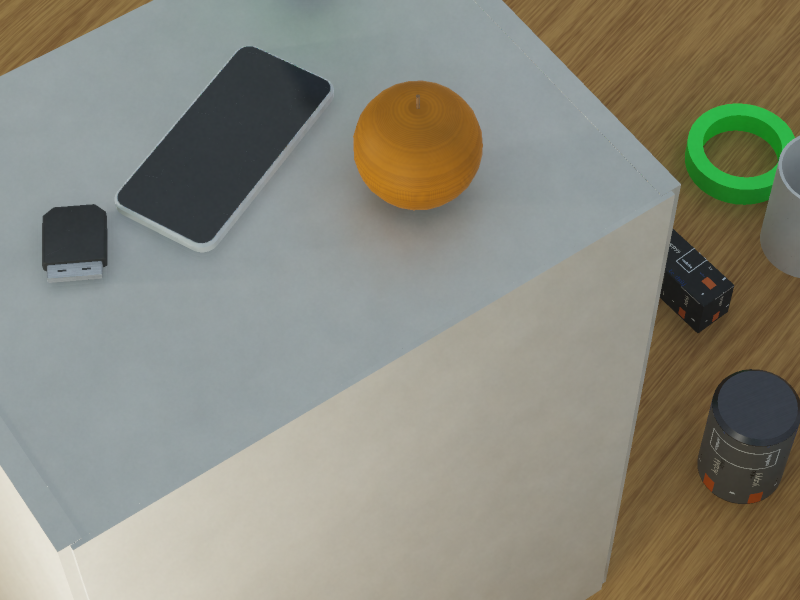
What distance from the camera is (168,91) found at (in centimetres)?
121.5

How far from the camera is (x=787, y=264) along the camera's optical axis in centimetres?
179.5

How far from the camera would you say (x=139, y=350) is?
3.637ft

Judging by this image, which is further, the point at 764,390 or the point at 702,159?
the point at 702,159

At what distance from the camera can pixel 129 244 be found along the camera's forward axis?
1150mm

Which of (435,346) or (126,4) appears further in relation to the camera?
(126,4)

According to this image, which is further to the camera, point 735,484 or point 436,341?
point 735,484

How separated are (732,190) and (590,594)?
43.9cm

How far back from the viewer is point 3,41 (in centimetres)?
197.1

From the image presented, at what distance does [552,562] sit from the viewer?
150.9 cm

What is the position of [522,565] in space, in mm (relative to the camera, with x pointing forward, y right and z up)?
(1473, 93, -202)

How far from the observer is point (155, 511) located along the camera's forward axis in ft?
3.49

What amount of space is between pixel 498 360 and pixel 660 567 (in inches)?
20.36

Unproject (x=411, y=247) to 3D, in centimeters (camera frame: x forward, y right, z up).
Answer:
(114.7, 0.7, 3.1)

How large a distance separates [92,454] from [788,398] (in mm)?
725

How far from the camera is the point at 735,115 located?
6.172 ft

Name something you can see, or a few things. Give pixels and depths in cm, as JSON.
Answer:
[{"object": "phone", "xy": [224, 148], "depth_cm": 117.9}, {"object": "plug", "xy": [74, 243], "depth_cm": 113.9}]

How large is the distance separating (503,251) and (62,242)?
0.26m
